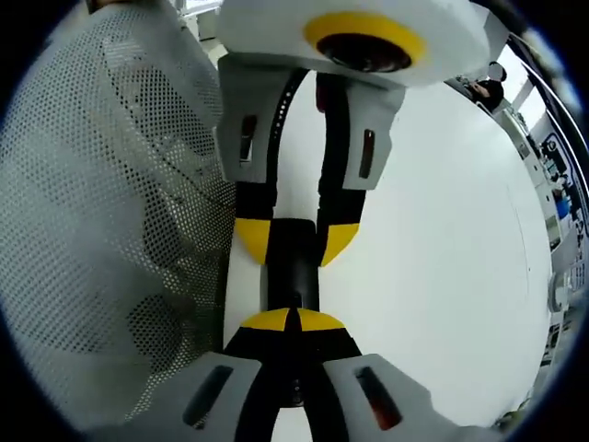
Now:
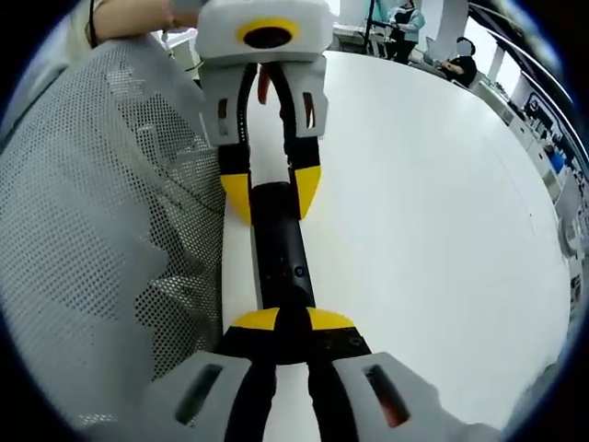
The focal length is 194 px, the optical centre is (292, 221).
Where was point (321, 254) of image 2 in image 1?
[334, 306]
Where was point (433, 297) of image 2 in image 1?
[425, 353]
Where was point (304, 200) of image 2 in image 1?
[330, 252]
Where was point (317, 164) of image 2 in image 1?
[357, 221]
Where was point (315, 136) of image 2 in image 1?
[364, 190]
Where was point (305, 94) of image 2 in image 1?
[367, 132]
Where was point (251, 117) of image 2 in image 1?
hidden
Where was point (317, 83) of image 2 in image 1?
[385, 119]
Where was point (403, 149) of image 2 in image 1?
[434, 190]
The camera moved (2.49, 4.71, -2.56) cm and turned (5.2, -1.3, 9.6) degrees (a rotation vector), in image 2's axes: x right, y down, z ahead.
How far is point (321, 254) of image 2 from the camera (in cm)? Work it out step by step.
Same point in image 1: (334, 306)
Lens distortion: too large to triangulate
Depth by eye ~ 16.3 cm
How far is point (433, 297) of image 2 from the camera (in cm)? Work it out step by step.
Same point in image 1: (425, 353)
Lens distortion: too large to triangulate
Depth by eye ~ 13.8 cm
